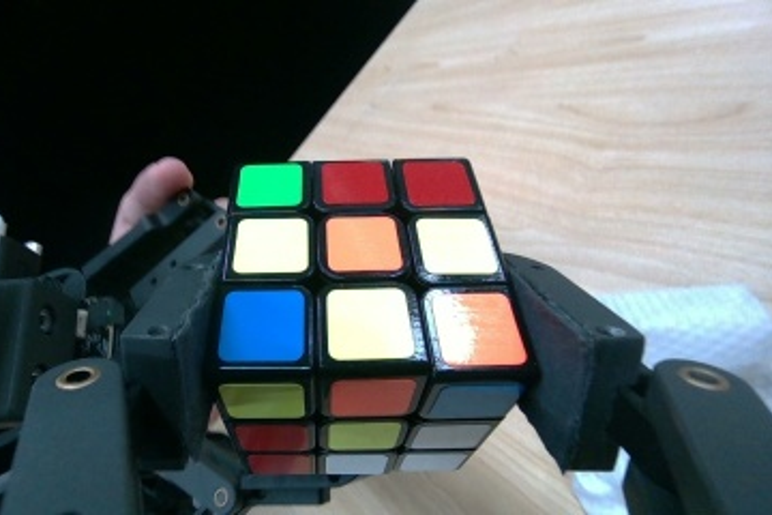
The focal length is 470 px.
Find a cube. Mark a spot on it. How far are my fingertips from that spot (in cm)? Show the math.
Where the fingertips would meet: at (356, 284), depth ≈ 11.2 cm
Cube: at (361, 258), depth ≈ 9.0 cm
Ahead = object depth - fingertip depth = 9.0 - 11.2 = -2.2 cm
Right of the fingertips ≈ -0.1 cm
Down from the fingertips ≈ -0.6 cm
Distance = sqrt(ahead^2 + right^2 + down^2) = sqrt((-2.2)^2 + (-0.1)^2 + (-0.6)^2) = 2.3 cm
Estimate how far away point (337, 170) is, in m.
0.107
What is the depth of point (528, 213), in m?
0.273
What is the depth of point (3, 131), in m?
0.863
